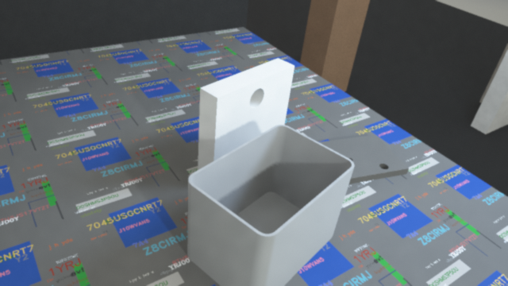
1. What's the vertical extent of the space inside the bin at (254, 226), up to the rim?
about 5.8 in
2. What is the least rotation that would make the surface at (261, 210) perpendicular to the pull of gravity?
about 0°
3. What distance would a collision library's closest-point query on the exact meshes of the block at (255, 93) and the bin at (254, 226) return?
about 3.0 in
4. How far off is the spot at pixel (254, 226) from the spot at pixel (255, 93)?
about 9.6 in
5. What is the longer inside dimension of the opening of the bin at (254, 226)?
about 8.2 in
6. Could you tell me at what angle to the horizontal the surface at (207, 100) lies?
about 90°
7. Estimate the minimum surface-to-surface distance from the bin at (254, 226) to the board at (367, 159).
about 4.6 in
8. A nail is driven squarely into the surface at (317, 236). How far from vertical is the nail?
about 90°
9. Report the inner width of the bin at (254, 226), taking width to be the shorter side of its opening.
about 5.5 in
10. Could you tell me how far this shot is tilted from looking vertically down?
about 55°
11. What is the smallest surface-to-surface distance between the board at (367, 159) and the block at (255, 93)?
about 3.0 in
